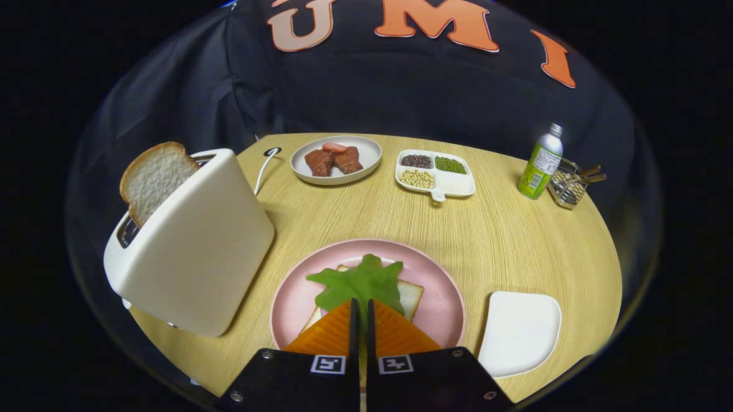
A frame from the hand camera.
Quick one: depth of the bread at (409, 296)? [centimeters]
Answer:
17.5 centimeters.
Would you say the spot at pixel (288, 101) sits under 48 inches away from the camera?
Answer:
Yes.
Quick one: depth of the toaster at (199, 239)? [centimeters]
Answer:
13.9 centimeters.
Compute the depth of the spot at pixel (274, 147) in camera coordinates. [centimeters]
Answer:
55.0 centimeters.
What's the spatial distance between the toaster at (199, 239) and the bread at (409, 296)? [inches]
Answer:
8.3 inches.
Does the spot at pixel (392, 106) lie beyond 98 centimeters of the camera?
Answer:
No.
